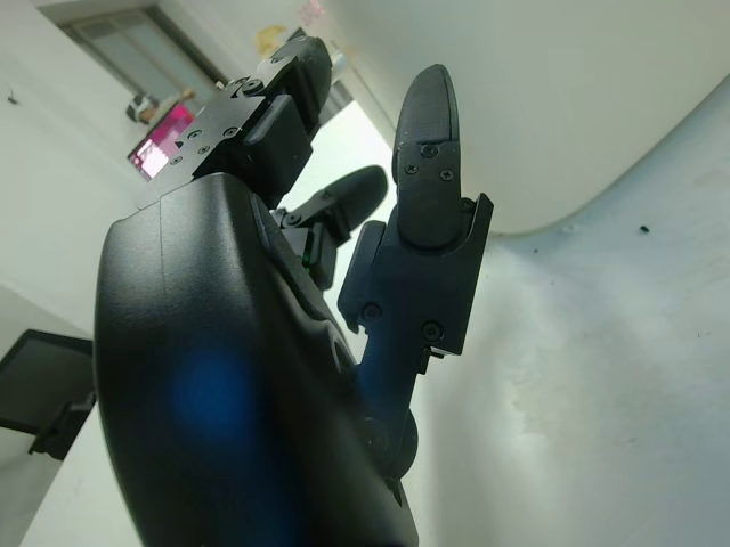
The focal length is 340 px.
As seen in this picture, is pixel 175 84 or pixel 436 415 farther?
pixel 175 84

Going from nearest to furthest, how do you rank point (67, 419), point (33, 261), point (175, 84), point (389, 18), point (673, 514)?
1. point (673, 514)
2. point (389, 18)
3. point (67, 419)
4. point (33, 261)
5. point (175, 84)

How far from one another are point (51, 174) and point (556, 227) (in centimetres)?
235.1

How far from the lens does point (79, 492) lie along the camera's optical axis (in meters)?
0.379

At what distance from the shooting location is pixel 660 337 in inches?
4.44

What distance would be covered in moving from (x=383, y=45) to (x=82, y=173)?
2.361 meters

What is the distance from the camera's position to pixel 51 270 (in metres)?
1.590

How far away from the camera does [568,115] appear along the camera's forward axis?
0.444 feet

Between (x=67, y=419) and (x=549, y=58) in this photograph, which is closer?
(x=549, y=58)

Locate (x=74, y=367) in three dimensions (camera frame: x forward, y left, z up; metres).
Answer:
(1.189, 0.998, -0.364)

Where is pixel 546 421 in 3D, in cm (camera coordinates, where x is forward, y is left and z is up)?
(12.1, -6.8, -5.6)

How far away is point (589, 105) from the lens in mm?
134

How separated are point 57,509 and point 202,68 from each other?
11.633 ft

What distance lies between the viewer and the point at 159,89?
8.669ft

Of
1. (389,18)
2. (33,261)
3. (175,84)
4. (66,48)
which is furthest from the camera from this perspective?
(175,84)

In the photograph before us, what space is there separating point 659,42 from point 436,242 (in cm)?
13.7

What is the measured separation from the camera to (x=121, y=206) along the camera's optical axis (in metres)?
1.982

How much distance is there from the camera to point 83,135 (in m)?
1.961

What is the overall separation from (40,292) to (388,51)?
6.643ft

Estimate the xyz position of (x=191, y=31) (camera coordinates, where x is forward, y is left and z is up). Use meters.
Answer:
(2.932, 1.441, 2.039)

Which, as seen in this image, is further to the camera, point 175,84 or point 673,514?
point 175,84

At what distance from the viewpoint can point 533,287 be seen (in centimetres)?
15.6
